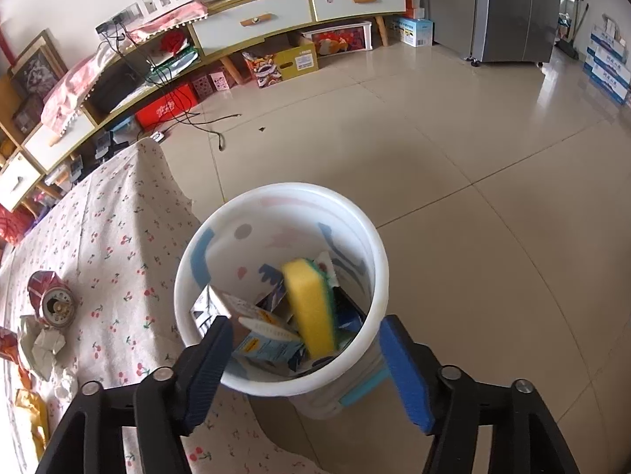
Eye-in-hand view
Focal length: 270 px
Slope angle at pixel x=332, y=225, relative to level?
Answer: 87 degrees
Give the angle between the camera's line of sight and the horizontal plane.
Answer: 57 degrees
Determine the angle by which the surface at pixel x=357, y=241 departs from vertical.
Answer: 3 degrees
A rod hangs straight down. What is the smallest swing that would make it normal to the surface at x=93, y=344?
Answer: 0 degrees
